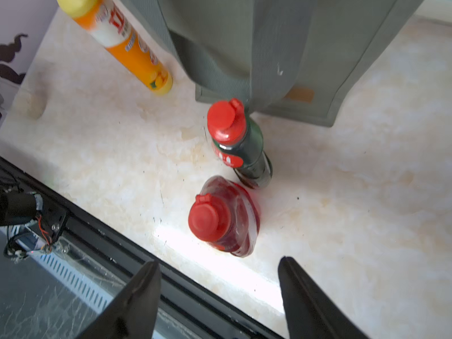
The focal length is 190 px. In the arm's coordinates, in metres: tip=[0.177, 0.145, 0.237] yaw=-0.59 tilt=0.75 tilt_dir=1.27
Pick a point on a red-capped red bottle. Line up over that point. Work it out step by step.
Red-capped red bottle: pixel (223, 215)
Where the gripper would land: (244, 246)
Gap right in the picture: about -0.007 m
Gap up in the picture: about 0.025 m
Picture right, in the arm's axes = (cos(yaw), sin(yaw)) = (cos(-0.59), sin(-0.59)) = (0.831, -0.556)
Picture up, in the arm's axes = (-sin(yaw), cos(yaw)) = (0.556, 0.831)
Move = gap right * picture right + gap up * picture up = -0.007 * (0.831, -0.556) + 0.025 * (0.556, 0.831) = (0.008, 0.025) m
Target = tip + move = (0.177, 0.145) + (0.008, 0.025) = (0.185, 0.170) m
Length of the move = sqrt(0.008^2 + 0.025^2) = 0.026 m
Lined up to begin with (within 0.02 m)? 0.026 >= 0.02, so no
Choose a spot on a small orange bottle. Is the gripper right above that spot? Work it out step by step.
Small orange bottle: pixel (96, 13)
Where the gripper would land: (244, 246)
Gap right in the picture: about -0.171 m
Gap up in the picture: about 0.249 m
Picture right, in the arm's axes = (cos(yaw), sin(yaw)) = (cos(-0.59), sin(-0.59)) = (0.831, -0.556)
Picture up, in the arm's axes = (-sin(yaw), cos(yaw)) = (0.556, 0.831)
Move = gap right * picture right + gap up * picture up = -0.171 * (0.831, -0.556) + 0.249 * (0.556, 0.831) = (-0.004, 0.302) m
Target = tip + move = (0.177, 0.145) + (-0.004, 0.302) = (0.173, 0.447) m
Length of the move = sqrt((-0.004)^2 + 0.302^2) = 0.302 m
Lined up (within 0.02 m)? 0.302 >= 0.02, so no
